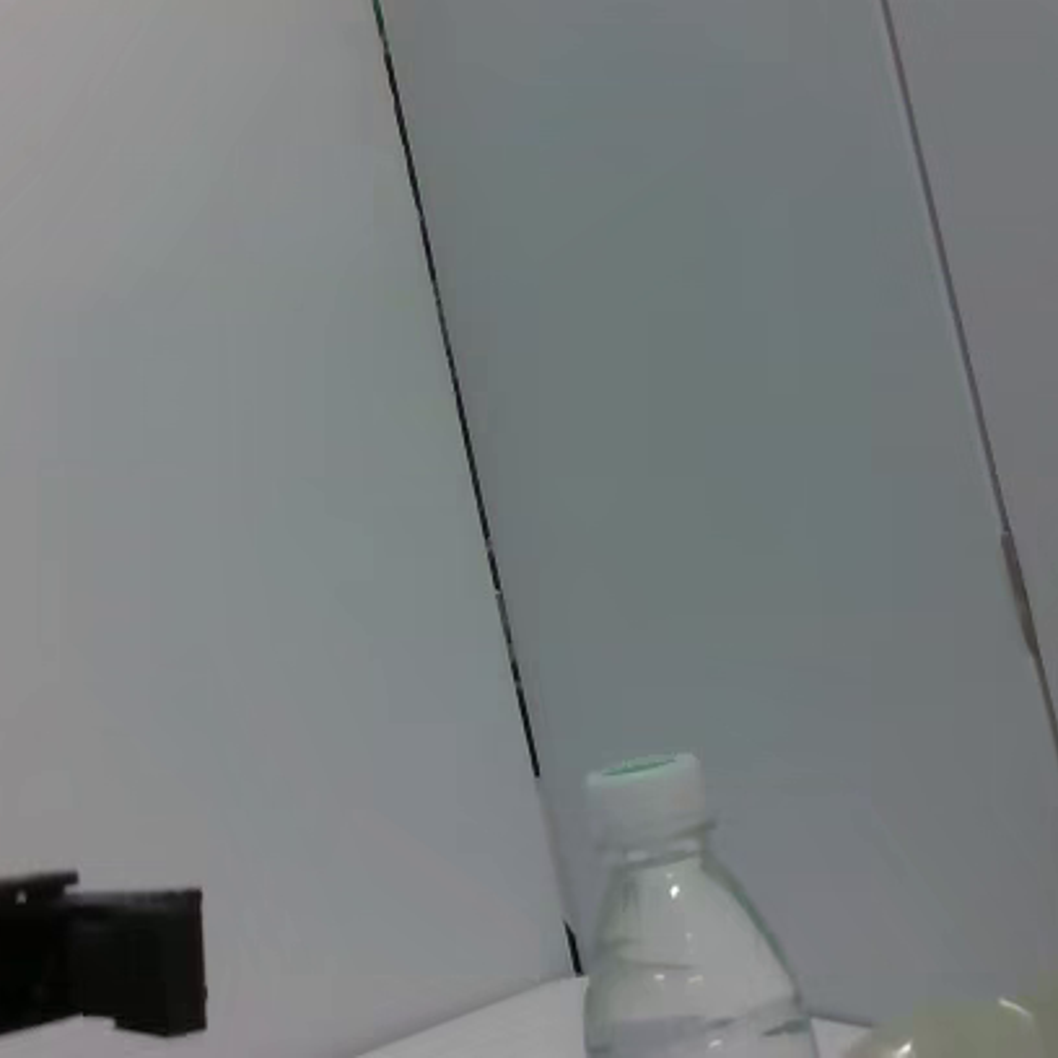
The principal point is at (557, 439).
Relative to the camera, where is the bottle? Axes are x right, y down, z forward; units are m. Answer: (0.034, 0.136, 0.396)
